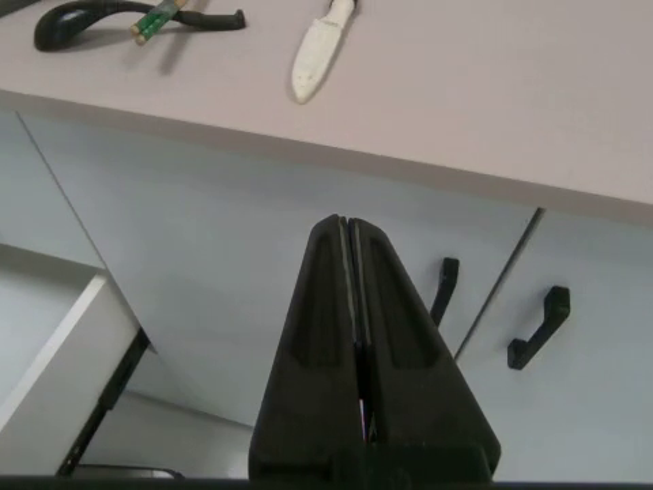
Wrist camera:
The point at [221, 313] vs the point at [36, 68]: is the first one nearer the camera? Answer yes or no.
no
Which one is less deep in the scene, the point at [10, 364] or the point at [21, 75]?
The point at [21, 75] is closest.
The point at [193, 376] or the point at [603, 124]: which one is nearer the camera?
The point at [603, 124] is the nearer one.
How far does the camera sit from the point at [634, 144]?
I'd say 0.320 m.
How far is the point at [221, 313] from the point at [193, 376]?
About 0.259 m, straight-line.
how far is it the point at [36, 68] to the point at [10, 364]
The distance is about 0.457 m.
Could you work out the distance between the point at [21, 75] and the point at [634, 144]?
Roughly 0.447 m.
